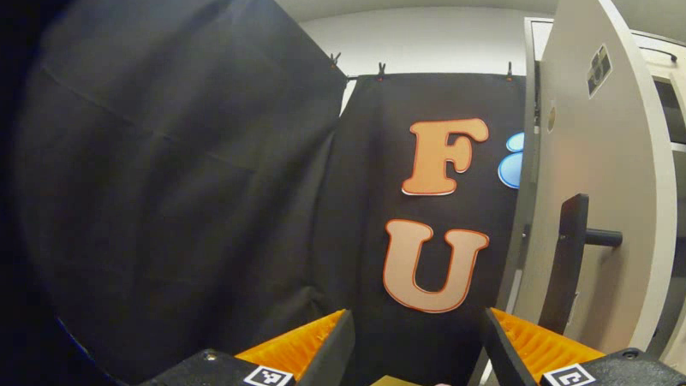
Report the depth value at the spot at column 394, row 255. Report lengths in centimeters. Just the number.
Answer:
86.0
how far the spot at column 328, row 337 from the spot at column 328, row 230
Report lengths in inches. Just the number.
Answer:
33.0
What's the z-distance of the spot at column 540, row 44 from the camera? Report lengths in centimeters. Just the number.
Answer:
33.2
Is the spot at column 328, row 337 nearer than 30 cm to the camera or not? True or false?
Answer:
True.
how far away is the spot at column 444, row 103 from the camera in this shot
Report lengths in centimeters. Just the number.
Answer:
90.6
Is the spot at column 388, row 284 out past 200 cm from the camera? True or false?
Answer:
False.
